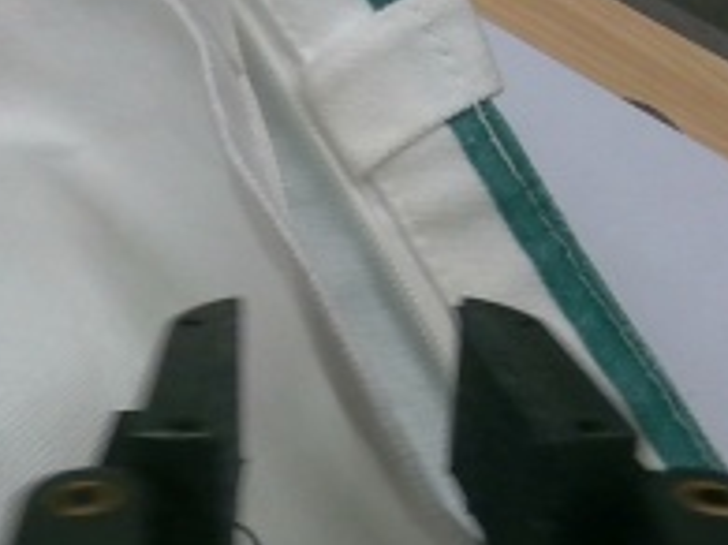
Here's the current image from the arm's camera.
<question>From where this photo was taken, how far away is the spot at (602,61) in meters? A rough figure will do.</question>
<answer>0.40 meters</answer>
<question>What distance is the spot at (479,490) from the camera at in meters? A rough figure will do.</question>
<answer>0.09 meters</answer>
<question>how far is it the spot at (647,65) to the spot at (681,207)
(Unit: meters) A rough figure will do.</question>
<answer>0.11 meters</answer>
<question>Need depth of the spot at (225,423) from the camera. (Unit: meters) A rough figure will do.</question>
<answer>0.08 meters</answer>
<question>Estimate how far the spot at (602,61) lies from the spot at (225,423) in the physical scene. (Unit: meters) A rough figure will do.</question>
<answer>0.37 meters</answer>
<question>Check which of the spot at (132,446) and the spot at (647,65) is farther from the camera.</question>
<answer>the spot at (647,65)</answer>
